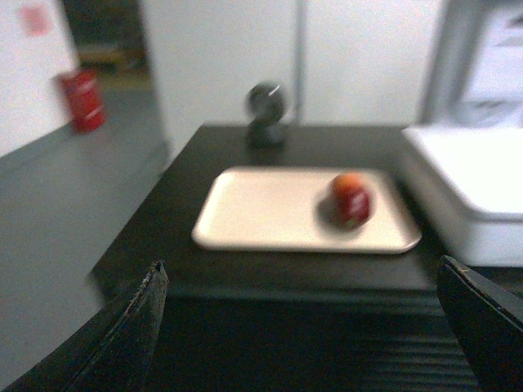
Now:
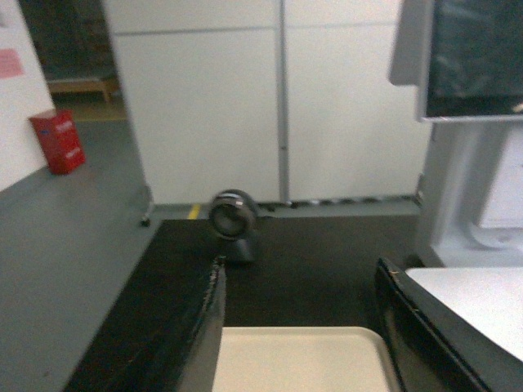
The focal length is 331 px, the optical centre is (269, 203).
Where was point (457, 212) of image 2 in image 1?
[450, 90]
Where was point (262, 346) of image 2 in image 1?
[292, 183]
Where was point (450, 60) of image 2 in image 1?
out of view
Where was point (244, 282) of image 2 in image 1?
[274, 154]
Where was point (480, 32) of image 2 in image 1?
out of view
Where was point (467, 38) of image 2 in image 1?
out of view
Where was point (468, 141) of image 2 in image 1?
[461, 23]
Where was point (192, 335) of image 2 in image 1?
on the gripper
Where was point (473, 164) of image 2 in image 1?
[464, 43]
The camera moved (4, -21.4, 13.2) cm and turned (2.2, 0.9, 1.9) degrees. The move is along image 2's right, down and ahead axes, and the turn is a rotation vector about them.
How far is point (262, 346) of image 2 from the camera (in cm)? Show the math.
Same point in image 1: (292, 183)
Lens distortion: small
Without the rotation = (292, 183) rotated by (-2.2, -0.9, -1.9) degrees = (286, 195)
Parallax in y = 195 − 346 = -151 px
Pixels from centre = 195 − 203 = -8 px
Depth = (focal length × move down − pixels from centre × move ahead) / parallax = (331 × (-21.4) − (-8) × 13.2) / (-151) = (-7083.4 − (-105.6)) / (-151) = -6977.8 / (-151) = 46.2 cm
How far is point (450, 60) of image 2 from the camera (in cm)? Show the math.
Same point in image 1: out of view, so can't triangulate
Depth by eye ≈ 36.2 cm
